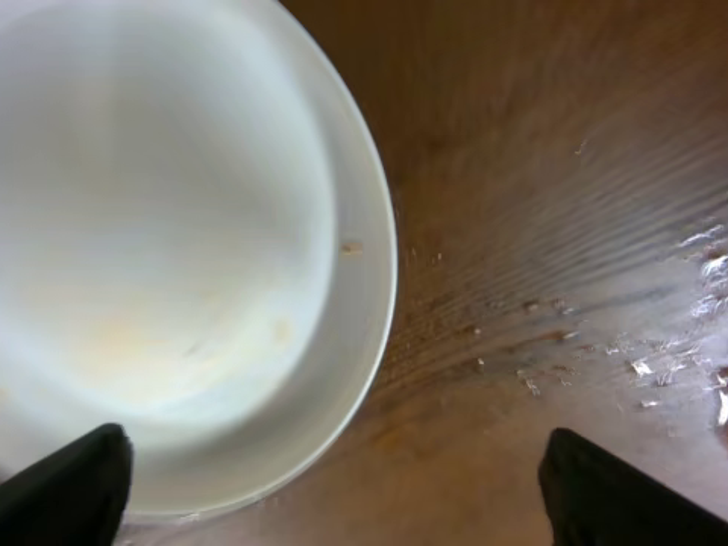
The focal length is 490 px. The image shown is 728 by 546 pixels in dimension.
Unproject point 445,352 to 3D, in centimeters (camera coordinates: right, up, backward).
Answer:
(3.1, -3.1, -19.3)

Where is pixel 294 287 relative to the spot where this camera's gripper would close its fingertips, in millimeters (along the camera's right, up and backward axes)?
(-19, 29, -84)

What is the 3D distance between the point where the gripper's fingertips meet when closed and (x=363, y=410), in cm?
10.9

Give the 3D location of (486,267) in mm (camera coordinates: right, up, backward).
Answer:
(44, 2, -184)

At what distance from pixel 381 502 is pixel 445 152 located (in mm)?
148

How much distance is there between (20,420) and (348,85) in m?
0.18

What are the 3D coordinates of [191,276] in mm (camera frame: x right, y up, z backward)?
(-64, -1, -178)

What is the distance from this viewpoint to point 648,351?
0.624 feet

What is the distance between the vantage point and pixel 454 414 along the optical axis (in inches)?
7.87

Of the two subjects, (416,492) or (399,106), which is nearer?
(399,106)

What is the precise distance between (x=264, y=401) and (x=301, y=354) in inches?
0.97

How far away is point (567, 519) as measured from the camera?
0.09m

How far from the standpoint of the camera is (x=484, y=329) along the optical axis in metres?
0.19

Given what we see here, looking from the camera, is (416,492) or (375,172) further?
(416,492)

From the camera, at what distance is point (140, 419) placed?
7.43 inches

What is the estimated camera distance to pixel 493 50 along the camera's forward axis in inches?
6.45

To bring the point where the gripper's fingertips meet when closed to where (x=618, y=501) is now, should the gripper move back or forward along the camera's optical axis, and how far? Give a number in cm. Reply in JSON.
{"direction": "back", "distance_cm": 2.2}

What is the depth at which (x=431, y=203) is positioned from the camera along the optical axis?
6.99 inches

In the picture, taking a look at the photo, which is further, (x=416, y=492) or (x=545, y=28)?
(x=416, y=492)

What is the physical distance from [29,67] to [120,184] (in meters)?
0.05

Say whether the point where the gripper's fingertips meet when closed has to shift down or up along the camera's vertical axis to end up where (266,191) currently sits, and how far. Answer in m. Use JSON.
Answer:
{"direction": "up", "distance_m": 0.063}

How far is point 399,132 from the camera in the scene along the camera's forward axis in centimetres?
17.1

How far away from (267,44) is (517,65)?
8.3 centimetres

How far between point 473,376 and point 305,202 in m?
0.09

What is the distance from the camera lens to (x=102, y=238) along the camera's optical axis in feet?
0.58
